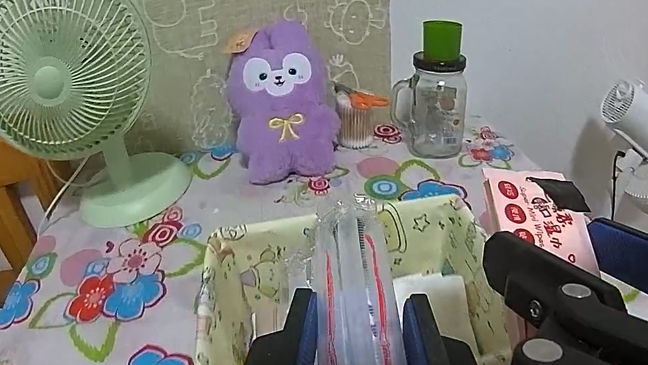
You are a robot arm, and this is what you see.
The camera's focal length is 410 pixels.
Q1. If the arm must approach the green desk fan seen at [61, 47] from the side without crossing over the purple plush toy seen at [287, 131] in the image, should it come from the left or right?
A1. left

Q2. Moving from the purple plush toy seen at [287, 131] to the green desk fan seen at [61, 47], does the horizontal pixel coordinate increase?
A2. no

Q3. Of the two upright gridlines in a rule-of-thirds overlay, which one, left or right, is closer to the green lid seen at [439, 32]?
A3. right

